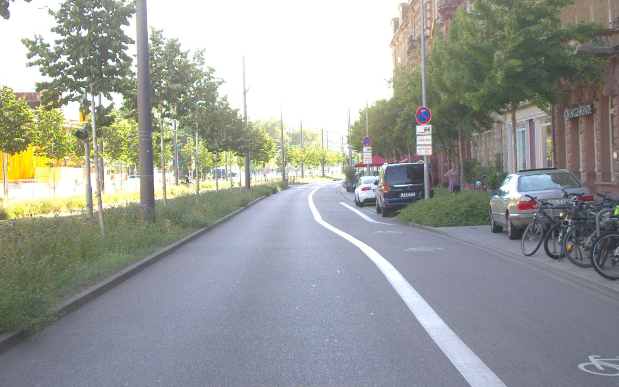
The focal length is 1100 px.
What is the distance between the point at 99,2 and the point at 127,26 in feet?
2.29

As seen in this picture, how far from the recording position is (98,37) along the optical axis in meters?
21.2

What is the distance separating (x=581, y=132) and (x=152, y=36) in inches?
866

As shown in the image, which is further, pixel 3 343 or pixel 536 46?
pixel 536 46

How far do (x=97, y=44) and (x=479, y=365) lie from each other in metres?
14.1

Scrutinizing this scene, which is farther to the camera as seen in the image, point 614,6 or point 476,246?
point 614,6

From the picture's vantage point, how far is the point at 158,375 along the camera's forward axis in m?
8.69

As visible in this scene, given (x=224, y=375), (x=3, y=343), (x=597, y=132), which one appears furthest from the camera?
(x=597, y=132)

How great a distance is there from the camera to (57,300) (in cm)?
1185

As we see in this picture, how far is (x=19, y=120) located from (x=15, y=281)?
133 ft

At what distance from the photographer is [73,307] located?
12.2 meters

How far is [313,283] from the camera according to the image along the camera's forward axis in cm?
1576

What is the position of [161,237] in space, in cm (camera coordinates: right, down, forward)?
(-304, 98, 2295)

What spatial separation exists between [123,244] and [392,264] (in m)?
4.73

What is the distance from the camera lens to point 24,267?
13.3 m

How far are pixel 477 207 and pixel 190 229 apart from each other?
8720 millimetres

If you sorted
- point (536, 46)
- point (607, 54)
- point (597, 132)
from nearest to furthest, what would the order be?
point (536, 46) < point (607, 54) < point (597, 132)

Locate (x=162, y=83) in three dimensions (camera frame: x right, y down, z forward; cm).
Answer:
(-407, -297, 3104)

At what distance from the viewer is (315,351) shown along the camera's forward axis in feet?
32.1

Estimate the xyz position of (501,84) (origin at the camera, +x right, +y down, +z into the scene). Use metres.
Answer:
(5.50, -2.97, 31.27)

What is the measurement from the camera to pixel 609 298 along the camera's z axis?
1365cm

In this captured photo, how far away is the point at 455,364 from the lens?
358 inches

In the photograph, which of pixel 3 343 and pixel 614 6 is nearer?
pixel 3 343
